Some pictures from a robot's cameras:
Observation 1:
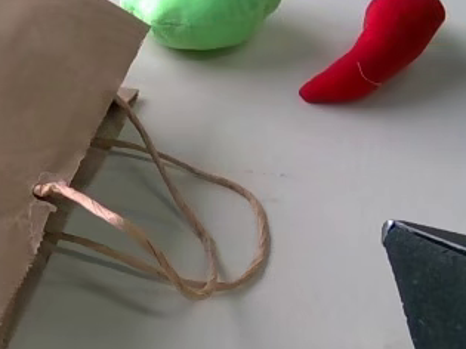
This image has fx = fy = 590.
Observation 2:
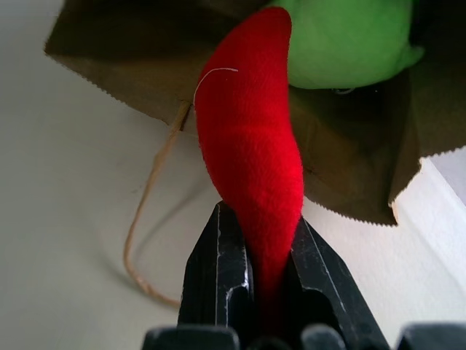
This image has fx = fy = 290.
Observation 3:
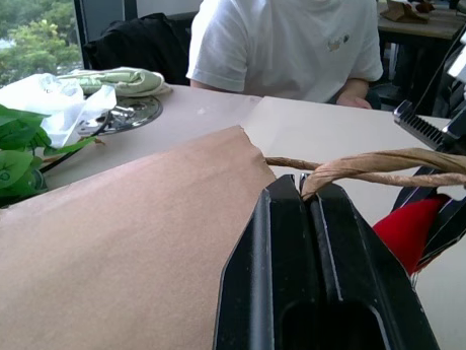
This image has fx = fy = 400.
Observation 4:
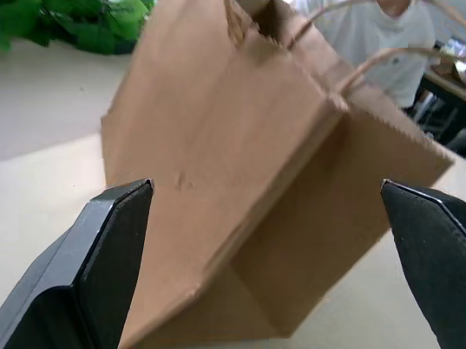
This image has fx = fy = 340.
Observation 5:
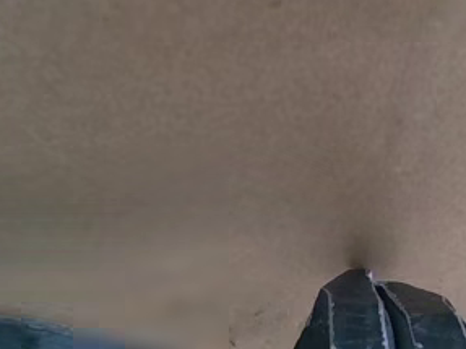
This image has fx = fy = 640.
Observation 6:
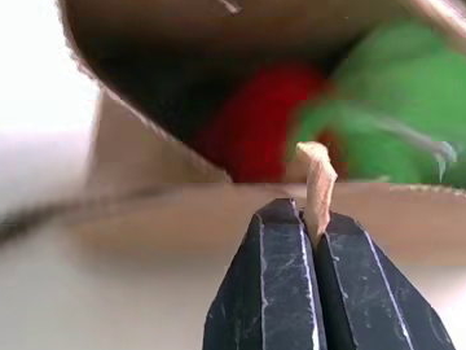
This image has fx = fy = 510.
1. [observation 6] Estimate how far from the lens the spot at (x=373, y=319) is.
6.2 cm.
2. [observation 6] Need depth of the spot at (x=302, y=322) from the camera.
6.2 cm.
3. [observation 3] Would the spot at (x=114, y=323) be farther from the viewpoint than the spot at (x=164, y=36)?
Nope.
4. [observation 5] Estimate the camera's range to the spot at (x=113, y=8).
6.8 cm.
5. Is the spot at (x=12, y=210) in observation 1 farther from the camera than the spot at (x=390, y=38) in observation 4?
Nope.
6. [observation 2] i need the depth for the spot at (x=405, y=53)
15.2 cm.
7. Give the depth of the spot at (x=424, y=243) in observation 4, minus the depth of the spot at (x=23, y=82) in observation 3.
-50.7 cm.
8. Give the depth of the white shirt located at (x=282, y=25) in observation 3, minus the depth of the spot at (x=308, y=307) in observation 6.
78.4 cm.
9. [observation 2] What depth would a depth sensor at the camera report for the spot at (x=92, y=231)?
14.4 cm.
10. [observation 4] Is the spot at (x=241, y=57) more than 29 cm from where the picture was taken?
Nope.
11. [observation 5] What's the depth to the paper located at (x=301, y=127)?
7.9 cm.
